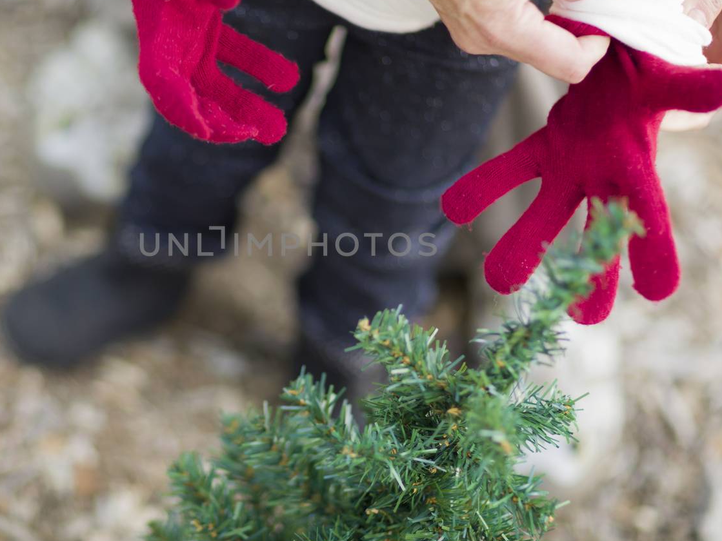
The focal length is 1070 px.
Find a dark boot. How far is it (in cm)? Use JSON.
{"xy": [90, 309], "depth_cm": 83.0}
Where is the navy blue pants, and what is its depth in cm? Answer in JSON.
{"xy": [361, 155], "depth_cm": 64.3}
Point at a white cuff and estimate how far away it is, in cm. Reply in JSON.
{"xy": [642, 26], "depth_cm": 45.9}
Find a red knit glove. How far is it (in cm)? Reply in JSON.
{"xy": [593, 167], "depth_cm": 46.3}
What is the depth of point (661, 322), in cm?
89.6
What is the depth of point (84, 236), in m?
0.936
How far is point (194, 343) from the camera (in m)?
0.889
